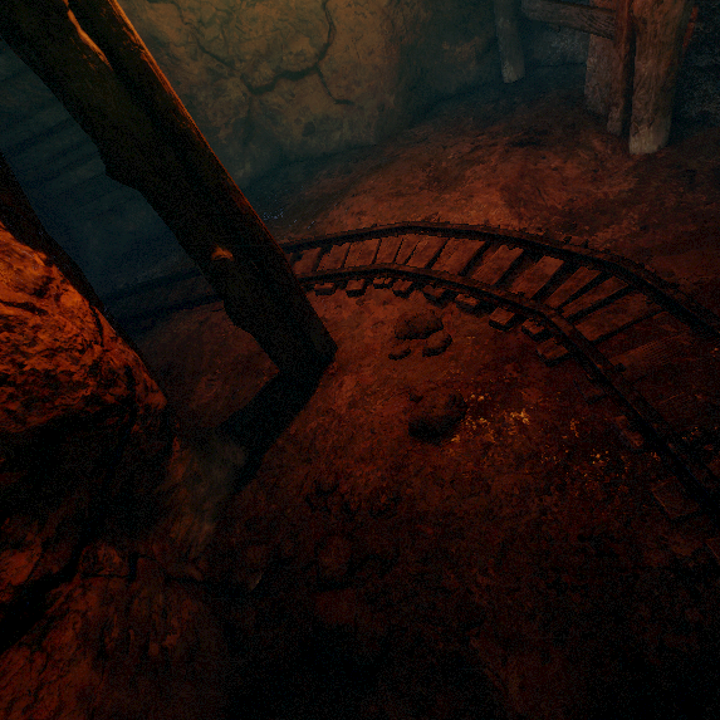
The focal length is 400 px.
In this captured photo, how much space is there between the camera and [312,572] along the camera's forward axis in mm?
2580

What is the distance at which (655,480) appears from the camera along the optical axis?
223cm

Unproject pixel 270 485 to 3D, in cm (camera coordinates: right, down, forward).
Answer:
(-71, 100, 328)

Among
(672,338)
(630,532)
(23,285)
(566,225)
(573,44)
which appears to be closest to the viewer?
(23,285)

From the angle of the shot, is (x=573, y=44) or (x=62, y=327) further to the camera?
(x=573, y=44)

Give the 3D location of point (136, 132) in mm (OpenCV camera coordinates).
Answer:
(-1221, -1249, 2186)

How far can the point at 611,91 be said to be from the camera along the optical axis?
4129 mm

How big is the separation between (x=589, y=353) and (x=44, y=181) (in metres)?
8.49

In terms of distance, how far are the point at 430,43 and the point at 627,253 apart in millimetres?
5221

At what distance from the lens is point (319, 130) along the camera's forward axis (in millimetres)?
6902

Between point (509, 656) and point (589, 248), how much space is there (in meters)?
3.24

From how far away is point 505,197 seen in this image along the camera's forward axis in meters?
4.20

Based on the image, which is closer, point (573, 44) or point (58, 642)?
point (58, 642)

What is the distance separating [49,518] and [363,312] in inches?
116

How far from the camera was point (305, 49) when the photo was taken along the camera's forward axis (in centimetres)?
607

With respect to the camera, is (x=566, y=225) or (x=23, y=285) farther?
(x=566, y=225)

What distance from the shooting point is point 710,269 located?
287 cm

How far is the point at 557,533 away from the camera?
2.30 m

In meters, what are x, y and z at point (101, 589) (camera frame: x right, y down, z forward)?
(-1.21, 1.07, 1.96)

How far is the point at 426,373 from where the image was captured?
3.27 meters

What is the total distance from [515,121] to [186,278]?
16.9 ft

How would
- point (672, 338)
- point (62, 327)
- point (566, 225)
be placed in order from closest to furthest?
point (62, 327)
point (672, 338)
point (566, 225)

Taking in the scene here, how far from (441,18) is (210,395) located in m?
6.67
